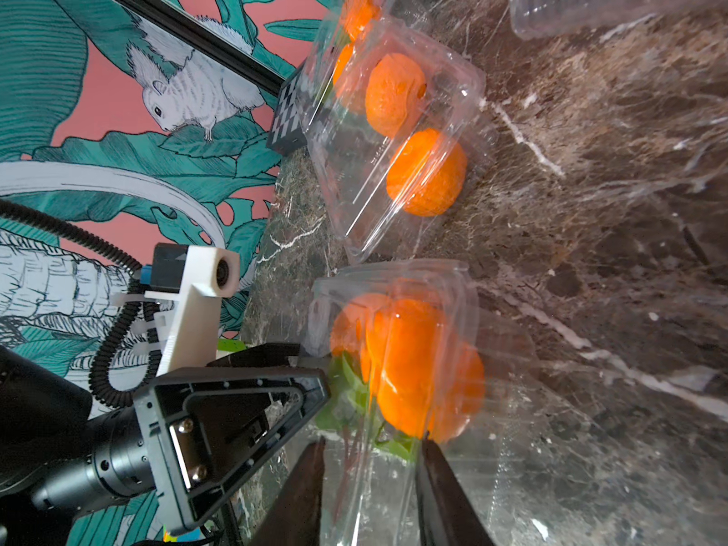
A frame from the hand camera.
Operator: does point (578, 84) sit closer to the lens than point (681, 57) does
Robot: No
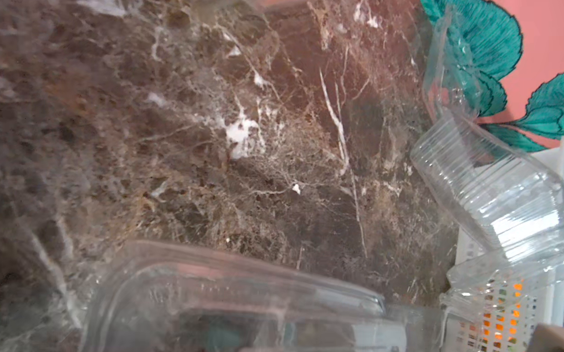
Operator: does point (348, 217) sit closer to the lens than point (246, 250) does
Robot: No
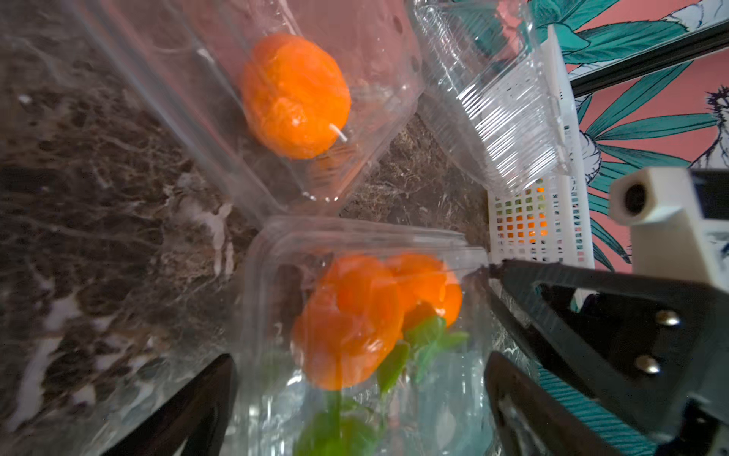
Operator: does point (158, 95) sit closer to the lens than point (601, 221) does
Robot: Yes
